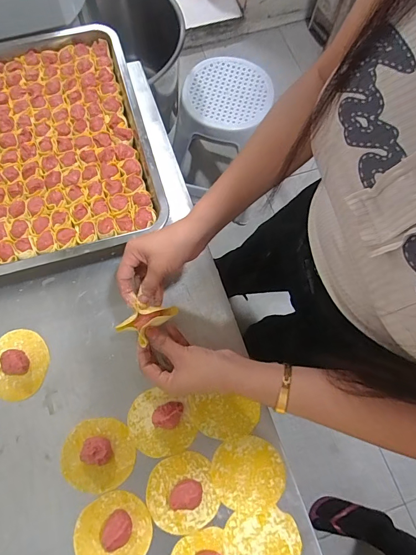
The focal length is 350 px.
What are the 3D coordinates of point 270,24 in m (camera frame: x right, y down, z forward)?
(0.287, -1.190, 1.627)

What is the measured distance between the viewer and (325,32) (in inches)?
65.09

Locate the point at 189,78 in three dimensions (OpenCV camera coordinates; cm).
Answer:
(-5.9, -59.3, 102.1)

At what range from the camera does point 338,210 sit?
9.96 inches

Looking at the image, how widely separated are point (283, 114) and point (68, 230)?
0.311 metres

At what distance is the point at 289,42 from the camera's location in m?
1.690

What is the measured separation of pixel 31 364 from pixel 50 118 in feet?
1.213

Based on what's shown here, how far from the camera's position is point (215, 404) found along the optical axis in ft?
1.495

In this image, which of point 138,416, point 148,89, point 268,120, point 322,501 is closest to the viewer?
point 268,120

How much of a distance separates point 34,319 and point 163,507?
0.934 ft

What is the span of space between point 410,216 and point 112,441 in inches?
15.81

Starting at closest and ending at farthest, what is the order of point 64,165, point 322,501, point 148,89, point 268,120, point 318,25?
point 268,120 < point 64,165 < point 148,89 < point 322,501 < point 318,25

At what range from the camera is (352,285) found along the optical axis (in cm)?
32.1

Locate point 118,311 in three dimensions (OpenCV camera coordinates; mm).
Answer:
(-124, 45, 478)

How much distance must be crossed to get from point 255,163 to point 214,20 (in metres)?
1.539

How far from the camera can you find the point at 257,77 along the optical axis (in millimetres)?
1022

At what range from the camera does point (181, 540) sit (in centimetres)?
41.4

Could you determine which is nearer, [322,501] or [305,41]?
[322,501]

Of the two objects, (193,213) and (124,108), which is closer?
(193,213)

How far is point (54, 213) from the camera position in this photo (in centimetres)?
48.3

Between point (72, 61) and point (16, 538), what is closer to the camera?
point (16, 538)

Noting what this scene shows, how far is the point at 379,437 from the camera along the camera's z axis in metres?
0.337

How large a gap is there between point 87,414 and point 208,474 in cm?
16.4
